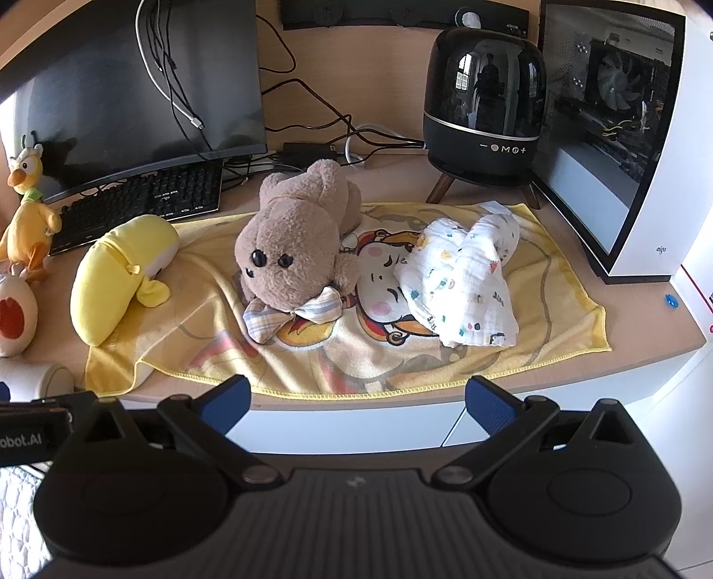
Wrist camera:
Q: Determine whether pixel (x=203, y=143) is located at a distance greater than 100 cm from the camera. Reply YES or NO.
A: NO
Q: distance camera pixel (x=596, y=157)
[centimeters]
A: Roughly 44.1 cm from the viewpoint.
Q: Is pixel (x=454, y=177) further back in the scene than pixel (x=430, y=369)? Reply YES or NO.
A: YES
Q: Which one is farther, camera-wise: pixel (x=206, y=160) or pixel (x=264, y=443)?
A: Pixel (x=206, y=160) is more distant.
